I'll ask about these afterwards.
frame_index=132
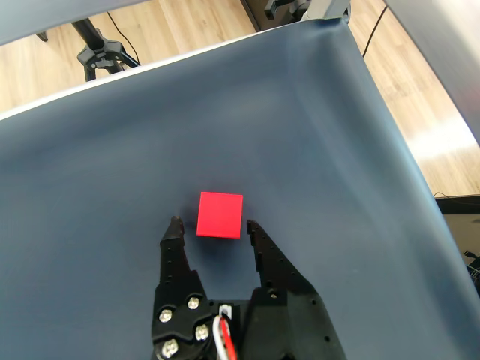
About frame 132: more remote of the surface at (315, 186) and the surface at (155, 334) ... surface at (315, 186)
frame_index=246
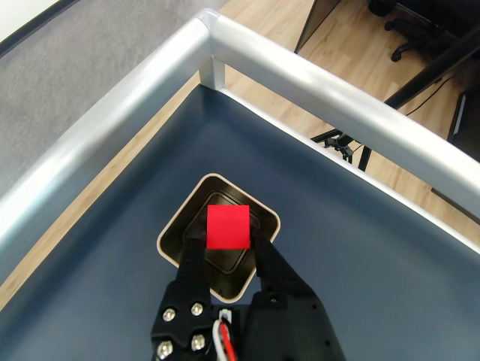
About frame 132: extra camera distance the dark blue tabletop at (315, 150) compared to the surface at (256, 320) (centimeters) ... 9.3
